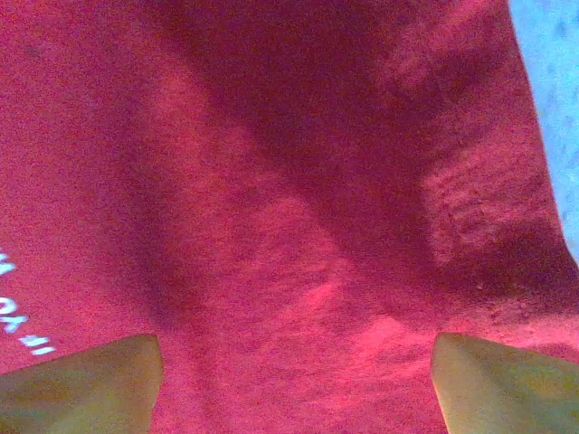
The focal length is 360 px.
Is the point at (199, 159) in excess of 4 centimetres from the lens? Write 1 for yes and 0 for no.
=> 1
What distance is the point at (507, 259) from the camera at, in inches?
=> 3.3 inches, roughly.
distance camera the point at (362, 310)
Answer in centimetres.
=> It's 9.6 centimetres away.
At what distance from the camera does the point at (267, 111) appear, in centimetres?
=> Approximately 7.7 centimetres.
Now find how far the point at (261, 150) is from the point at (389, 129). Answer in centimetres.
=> Close to 2.8 centimetres.
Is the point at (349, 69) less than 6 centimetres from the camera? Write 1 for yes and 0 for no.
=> 0
